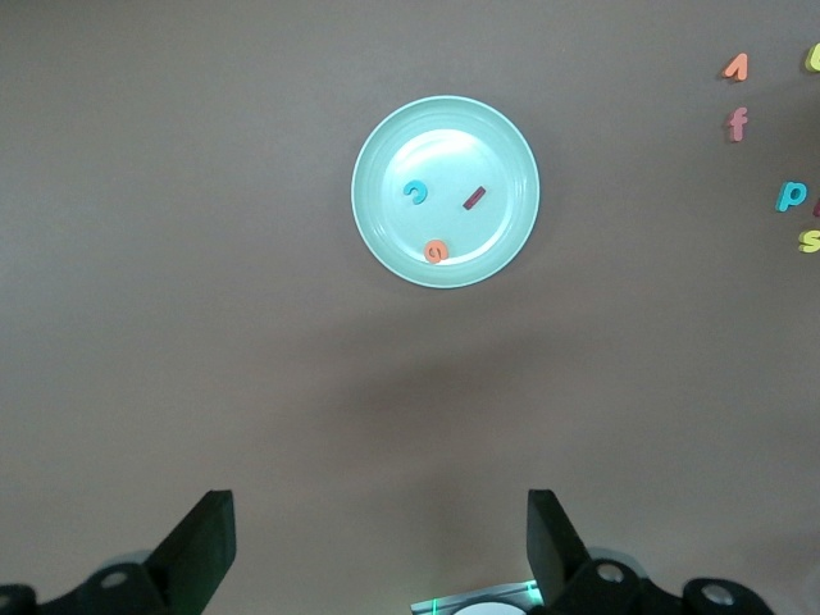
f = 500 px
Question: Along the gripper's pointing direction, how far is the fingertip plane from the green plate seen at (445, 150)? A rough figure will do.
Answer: 15 in

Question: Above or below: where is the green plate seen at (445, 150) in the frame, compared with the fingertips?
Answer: Above

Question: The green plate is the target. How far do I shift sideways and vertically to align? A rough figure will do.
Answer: Right: 2 in / up: 8 in

